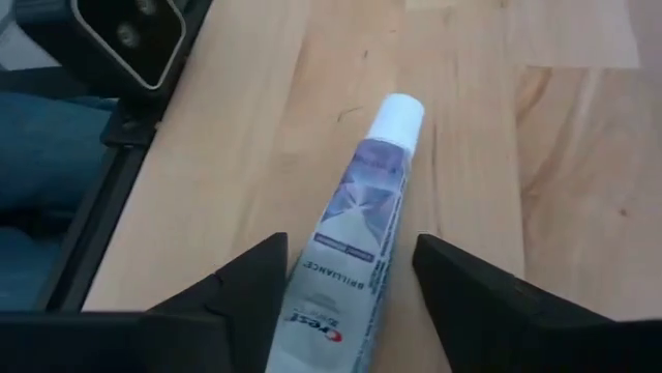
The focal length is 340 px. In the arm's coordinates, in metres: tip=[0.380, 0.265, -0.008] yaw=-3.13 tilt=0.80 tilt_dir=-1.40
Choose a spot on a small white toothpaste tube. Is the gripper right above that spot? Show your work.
Small white toothpaste tube: at (356, 211)
Where the gripper would land: (360, 245)
Offset right in the picture ≈ 0.000 m
Offset up in the picture ≈ 0.007 m
Picture right, in the arm's axes = (cos(yaw), sin(yaw)) = (cos(-3.13), sin(-3.13)) = (-1.000, -0.012)
Picture up, in the arm's axes = (-sin(yaw), cos(yaw)) = (0.012, -1.000)
Move = offset right × picture right + offset up × picture up = 0.000 × (-1.000, -0.012) + 0.007 × (0.012, -1.000) = (0.000, -0.007) m
Goal = tip + move = (0.380, 0.265) + (0.000, -0.007) = (0.380, 0.258) m
Length of the move = √(0.000² + (-0.007)²) = 0.007 m
Lined up (within 0.02 m)? 0.007 < 0.02, so yes
